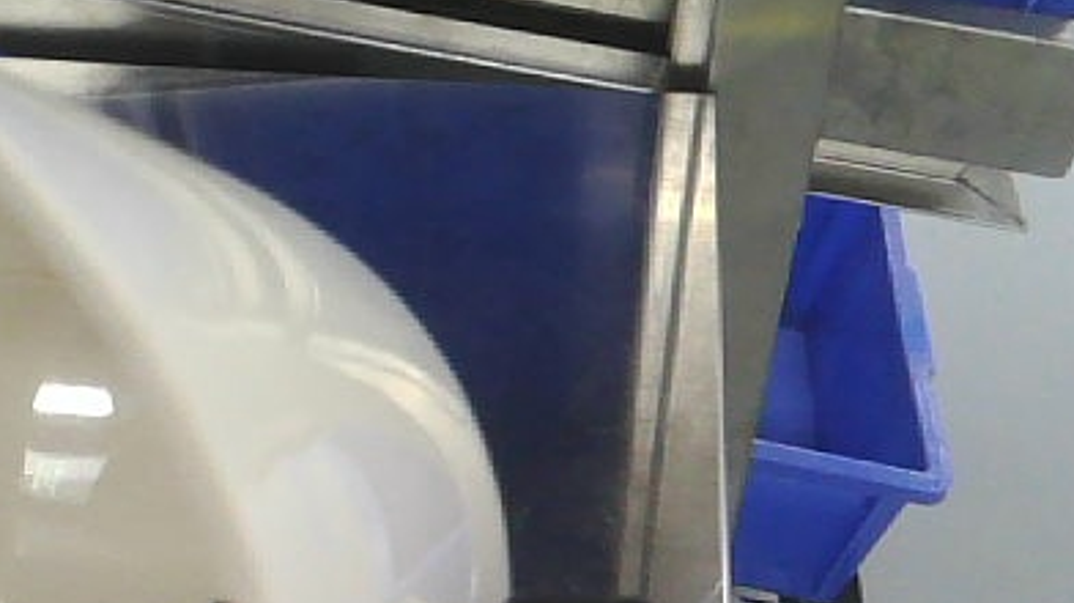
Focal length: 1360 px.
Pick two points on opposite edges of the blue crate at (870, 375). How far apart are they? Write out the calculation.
True span ≈ 30.0 cm
Opposite edges: (822, 600), (901, 236)
Span in pixels = √((901 − 822)² + (600 − 236)²) = 372 px
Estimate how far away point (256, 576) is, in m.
0.08
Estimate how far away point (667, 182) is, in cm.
48.0
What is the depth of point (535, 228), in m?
0.47
